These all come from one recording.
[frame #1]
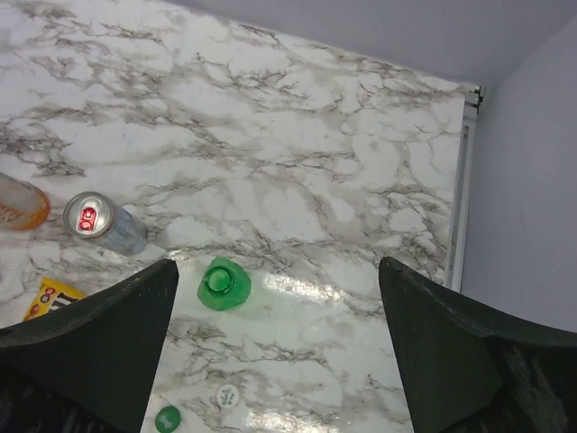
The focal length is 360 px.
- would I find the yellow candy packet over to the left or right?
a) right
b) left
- b
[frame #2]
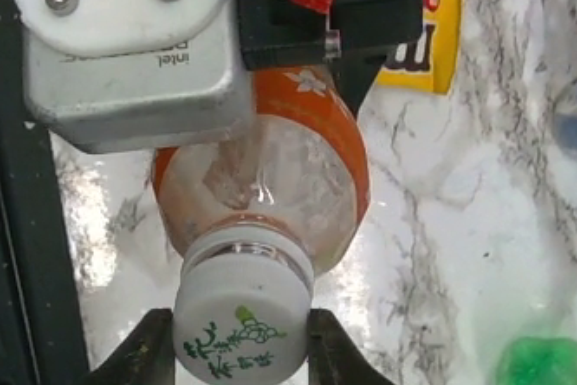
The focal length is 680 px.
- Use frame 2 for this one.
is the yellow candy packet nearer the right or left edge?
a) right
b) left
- a
